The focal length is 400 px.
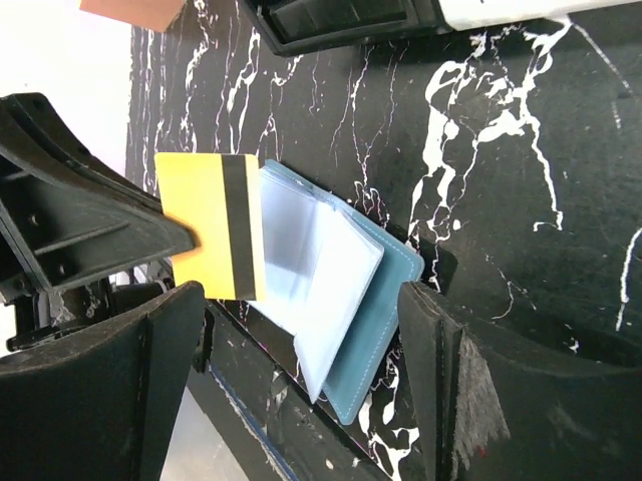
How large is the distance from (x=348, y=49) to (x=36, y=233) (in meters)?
0.197

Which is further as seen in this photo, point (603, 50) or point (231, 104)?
point (231, 104)

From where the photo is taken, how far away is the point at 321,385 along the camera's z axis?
8.19 inches

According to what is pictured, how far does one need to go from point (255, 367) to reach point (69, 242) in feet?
0.603

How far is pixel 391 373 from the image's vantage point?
0.696ft

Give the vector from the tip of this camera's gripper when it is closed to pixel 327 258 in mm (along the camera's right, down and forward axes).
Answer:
(11, -9, 81)

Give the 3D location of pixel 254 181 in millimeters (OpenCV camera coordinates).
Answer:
(-34, -32, 200)

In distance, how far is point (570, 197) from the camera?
14.2cm

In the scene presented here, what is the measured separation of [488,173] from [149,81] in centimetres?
49.7

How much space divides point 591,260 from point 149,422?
150 mm

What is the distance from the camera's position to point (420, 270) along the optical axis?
0.182 m

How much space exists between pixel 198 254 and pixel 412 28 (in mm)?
152

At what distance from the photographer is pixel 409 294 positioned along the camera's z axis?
136mm

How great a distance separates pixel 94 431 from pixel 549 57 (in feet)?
0.593

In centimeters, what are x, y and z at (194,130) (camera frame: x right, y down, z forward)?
(-13.3, -11.8, 40.8)

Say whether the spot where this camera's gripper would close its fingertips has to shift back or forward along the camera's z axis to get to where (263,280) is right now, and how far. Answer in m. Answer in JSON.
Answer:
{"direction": "forward", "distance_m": 0.073}

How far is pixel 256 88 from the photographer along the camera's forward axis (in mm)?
309

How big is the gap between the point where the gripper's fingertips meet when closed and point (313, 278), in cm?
9.9

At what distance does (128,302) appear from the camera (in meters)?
0.417

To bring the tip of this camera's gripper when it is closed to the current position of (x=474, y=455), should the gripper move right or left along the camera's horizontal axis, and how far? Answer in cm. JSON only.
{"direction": "right", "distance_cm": 4.1}

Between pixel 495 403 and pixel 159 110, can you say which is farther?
pixel 159 110

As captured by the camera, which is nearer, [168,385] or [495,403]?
[495,403]

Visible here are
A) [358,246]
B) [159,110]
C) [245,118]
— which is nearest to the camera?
[358,246]

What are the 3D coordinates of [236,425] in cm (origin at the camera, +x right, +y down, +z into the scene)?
(-7.8, 16.6, 35.9)

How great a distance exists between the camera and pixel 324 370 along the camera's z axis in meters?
0.206

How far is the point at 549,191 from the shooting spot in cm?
14.8

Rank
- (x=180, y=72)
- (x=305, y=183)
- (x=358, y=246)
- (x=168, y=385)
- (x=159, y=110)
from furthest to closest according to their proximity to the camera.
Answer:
1. (x=159, y=110)
2. (x=180, y=72)
3. (x=305, y=183)
4. (x=358, y=246)
5. (x=168, y=385)
